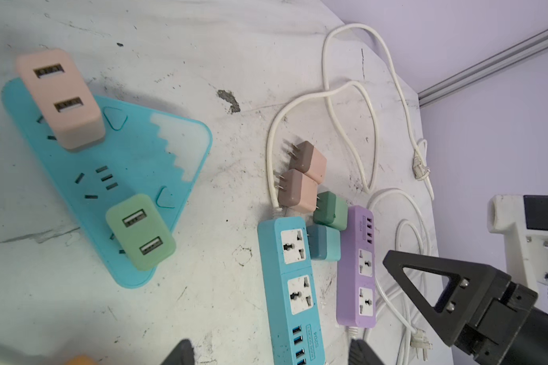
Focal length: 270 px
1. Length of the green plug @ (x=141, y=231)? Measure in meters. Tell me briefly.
The estimated length of the green plug @ (x=141, y=231) is 0.040 meters.
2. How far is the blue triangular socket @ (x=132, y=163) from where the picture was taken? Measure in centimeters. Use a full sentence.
Relative to the camera, the blue triangular socket @ (x=132, y=163) sits at a depth of 19.9 centimeters.
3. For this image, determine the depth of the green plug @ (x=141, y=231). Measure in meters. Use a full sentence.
The distance from the camera to the green plug @ (x=141, y=231) is 0.158 meters.
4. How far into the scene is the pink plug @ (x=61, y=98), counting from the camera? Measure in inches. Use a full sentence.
Along the camera's viewing axis, the pink plug @ (x=61, y=98) is 5.7 inches out.
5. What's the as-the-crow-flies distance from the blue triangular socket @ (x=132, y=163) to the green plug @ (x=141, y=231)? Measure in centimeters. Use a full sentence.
A straight line from the blue triangular socket @ (x=132, y=163) to the green plug @ (x=141, y=231) would be 6.6 centimeters long.
